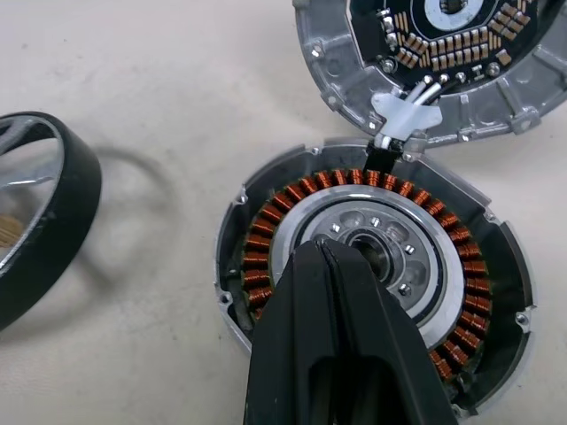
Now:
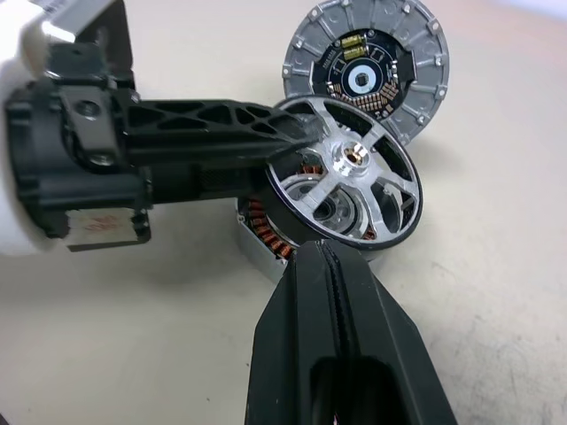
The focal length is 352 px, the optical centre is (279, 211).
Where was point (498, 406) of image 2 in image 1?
out of view
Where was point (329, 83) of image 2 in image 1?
[384, 13]
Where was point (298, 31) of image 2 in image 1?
out of view
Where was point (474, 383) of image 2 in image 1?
out of view
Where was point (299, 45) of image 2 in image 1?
out of view
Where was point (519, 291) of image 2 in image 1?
out of view
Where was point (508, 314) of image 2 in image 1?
out of view
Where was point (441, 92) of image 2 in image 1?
out of view
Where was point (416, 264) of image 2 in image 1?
[541, 342]
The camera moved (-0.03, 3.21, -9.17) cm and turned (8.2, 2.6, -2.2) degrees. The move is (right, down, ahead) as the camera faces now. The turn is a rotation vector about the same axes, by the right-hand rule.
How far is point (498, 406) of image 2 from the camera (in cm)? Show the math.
Same point in image 1: out of view, so can't triangulate
Depth by eye ≈ 15.7 cm
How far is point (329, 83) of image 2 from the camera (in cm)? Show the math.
Same point in image 1: (384, 13)
Lens distortion: small
Without the rotation = (384, 13) rotated by (-8.2, -2.6, 2.2) degrees = (367, 80)
Parallax in x = 367 − 329 = 38 px
Pixels from centre = 367 − 279 = 88 px
Depth = (focal length × move right − pixels from centre × move ahead) ÷ parallax = (352 × (-0.03) − 88 × (-9.17)) ÷ 38 = (-10.56 − (-806.96)) ÷ 38 = 796.4 ÷ 38 = 21.0 cm
